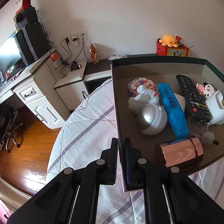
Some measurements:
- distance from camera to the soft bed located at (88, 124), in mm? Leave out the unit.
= 190
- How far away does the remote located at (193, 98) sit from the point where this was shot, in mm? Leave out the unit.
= 140
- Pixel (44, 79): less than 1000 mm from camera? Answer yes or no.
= Yes.
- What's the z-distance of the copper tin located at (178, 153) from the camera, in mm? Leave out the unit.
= 88
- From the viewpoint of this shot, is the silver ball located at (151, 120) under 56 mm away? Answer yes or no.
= No.
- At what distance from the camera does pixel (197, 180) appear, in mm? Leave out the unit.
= 92
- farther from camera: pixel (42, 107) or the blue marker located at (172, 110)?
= pixel (42, 107)
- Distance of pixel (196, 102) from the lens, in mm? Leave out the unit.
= 133
